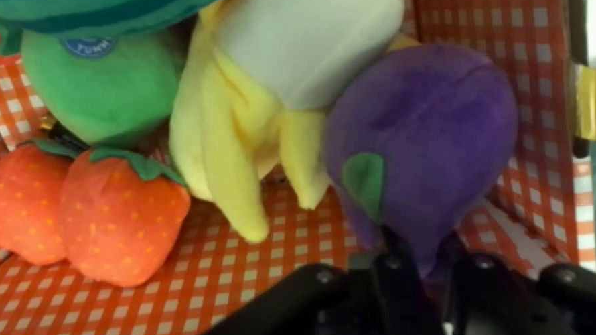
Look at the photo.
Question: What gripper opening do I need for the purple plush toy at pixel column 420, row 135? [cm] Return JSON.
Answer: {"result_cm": 5.2}

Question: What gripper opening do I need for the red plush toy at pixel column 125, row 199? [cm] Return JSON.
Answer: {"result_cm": 4.6}

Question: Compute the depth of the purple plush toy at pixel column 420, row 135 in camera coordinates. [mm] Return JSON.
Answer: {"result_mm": 138}

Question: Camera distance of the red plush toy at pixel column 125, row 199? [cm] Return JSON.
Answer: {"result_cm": 18.5}

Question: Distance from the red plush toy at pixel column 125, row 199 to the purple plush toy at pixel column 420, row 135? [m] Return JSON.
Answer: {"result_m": 0.113}

